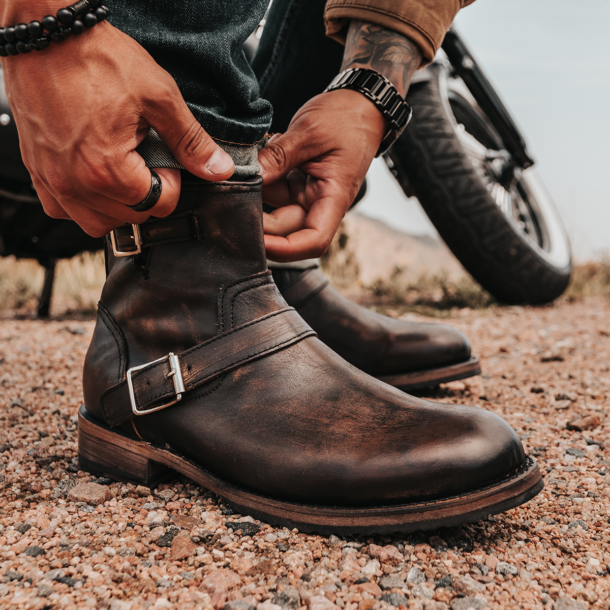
Q: Give me the depth of the silver buckle at (171, 374).
A: The silver buckle at (171, 374) has a depth from the camera of 50.7cm.
Q: Give me the depth of the rolled jean cuff at (234, 150).
A: The rolled jean cuff at (234, 150) has a depth from the camera of 51.0cm.
Q: Give me the depth of the brown leather boot at (269, 391).
A: The brown leather boot at (269, 391) has a depth from the camera of 49.9cm.
